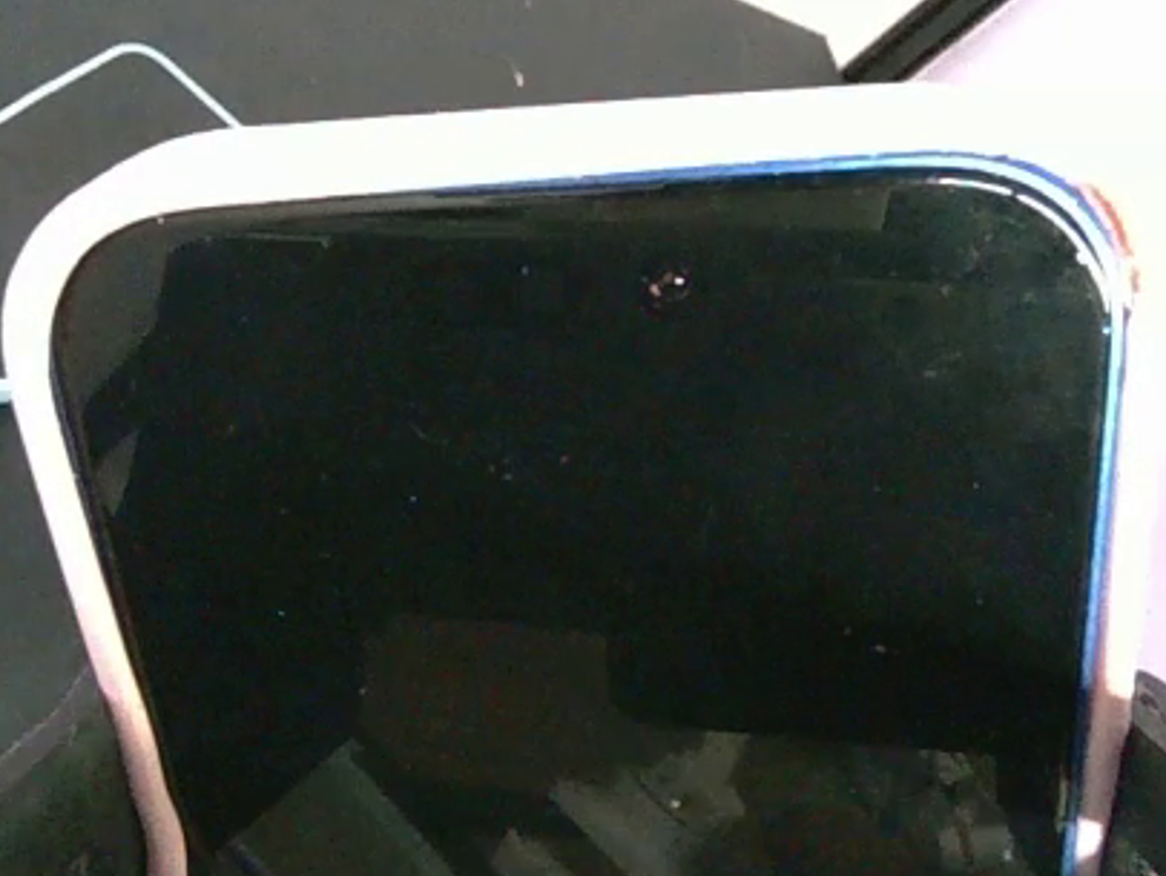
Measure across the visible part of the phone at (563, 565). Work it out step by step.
Physical size ≈ 7.9 cm
Edges: (68, 581), (1136, 547)
Size in pixels = √((1136 − 68)² + (581 − 547)²) = 1069 px
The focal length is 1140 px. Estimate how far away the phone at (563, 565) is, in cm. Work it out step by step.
Depth = focal length × physical size / size in pixels = 1140 × 7.9 / 1069 = 8.4 cm
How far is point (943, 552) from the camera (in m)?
0.08
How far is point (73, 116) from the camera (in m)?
0.39
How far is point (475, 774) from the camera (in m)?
0.09
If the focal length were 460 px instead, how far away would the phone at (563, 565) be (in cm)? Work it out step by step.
Depth = focal length × physical size / size in pixels = 460 × 7.9 / 1069 = 3.4 cm
